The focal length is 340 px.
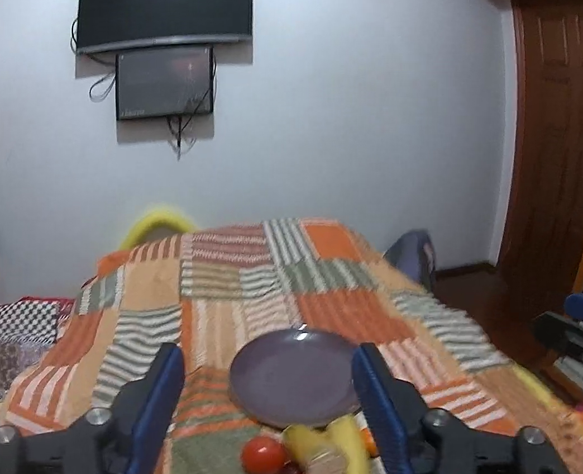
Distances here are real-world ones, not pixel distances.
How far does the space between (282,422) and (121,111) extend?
1.246 metres

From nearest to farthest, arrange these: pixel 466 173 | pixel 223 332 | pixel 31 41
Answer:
1. pixel 223 332
2. pixel 31 41
3. pixel 466 173

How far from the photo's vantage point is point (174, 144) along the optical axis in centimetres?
133.8

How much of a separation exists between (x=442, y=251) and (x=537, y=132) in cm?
101.0

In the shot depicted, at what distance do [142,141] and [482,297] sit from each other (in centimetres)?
203.4

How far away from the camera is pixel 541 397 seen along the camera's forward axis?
0.376m

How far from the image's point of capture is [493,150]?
6.284 feet

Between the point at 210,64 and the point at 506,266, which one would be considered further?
the point at 506,266

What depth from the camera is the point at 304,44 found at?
136.9cm

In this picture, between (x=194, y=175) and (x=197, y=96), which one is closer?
(x=197, y=96)

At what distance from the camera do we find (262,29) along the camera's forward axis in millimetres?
1292

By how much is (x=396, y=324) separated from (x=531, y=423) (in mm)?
286

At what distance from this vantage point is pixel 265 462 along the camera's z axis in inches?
11.13

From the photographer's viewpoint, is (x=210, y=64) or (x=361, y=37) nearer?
(x=210, y=64)

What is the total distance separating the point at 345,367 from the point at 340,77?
4.530ft

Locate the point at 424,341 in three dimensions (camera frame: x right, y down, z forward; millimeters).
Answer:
(216, 163, 505)

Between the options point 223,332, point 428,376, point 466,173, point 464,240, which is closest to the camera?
point 428,376

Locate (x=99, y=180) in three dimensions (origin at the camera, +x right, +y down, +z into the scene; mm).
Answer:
(-799, -252, 1271)

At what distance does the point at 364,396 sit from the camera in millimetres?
105

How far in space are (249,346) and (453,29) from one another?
2.013 meters

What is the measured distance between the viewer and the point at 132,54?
1097 mm

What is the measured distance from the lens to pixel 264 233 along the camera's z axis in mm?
850

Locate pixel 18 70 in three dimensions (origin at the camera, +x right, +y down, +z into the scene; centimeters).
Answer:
(-113.4, -74.3, 98.6)
